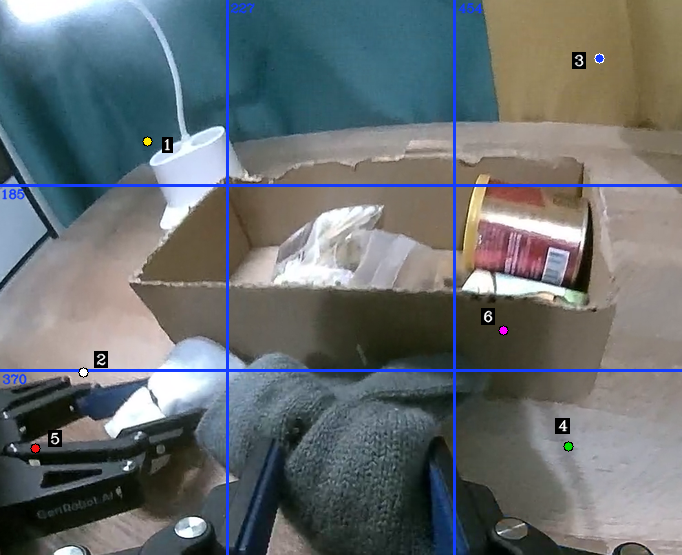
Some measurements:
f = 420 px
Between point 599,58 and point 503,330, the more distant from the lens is point 599,58.
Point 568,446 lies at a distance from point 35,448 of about 234 millimetres.
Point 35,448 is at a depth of 136 millimetres.
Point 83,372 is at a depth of 295 millimetres.
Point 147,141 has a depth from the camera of 647 millimetres.
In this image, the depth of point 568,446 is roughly 156 millimetres.
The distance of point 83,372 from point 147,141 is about 484 millimetres.
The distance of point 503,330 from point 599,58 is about 381 millimetres.
